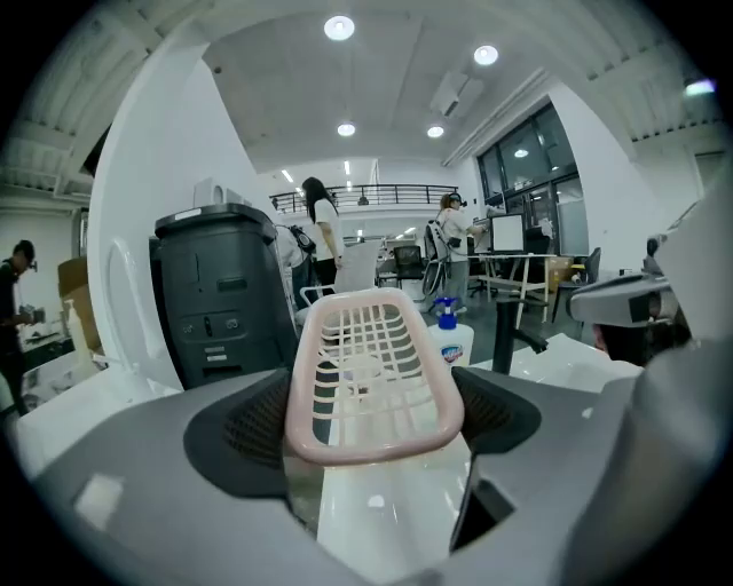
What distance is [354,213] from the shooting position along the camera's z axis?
5.446 m

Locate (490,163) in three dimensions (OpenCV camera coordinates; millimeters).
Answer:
(3904, -4102, 4134)

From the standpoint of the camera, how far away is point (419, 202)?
550.8 cm

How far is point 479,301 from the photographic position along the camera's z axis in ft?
8.524

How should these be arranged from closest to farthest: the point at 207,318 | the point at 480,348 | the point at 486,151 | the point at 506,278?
the point at 207,318, the point at 480,348, the point at 506,278, the point at 486,151

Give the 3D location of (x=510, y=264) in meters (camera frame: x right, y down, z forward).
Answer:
(1.797, -0.325, 1.844)

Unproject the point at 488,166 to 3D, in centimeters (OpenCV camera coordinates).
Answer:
(388.6, -404.9, 426.5)

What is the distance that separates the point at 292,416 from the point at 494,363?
1.263ft

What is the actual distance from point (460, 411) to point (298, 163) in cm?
692.6

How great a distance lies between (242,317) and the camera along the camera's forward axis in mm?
613

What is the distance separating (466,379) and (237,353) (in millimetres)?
835

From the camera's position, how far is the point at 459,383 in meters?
0.086

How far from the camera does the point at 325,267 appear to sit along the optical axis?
1.494 m

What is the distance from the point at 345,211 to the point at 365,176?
1.818 metres

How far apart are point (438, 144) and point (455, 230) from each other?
17.315 ft

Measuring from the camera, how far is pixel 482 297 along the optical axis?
283.3cm

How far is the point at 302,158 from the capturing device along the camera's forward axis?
4745 mm

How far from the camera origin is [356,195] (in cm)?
569.3

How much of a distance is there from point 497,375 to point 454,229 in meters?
2.172

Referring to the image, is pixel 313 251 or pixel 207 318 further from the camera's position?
pixel 313 251

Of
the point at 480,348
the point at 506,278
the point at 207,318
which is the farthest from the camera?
the point at 506,278

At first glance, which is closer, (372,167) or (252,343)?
(252,343)
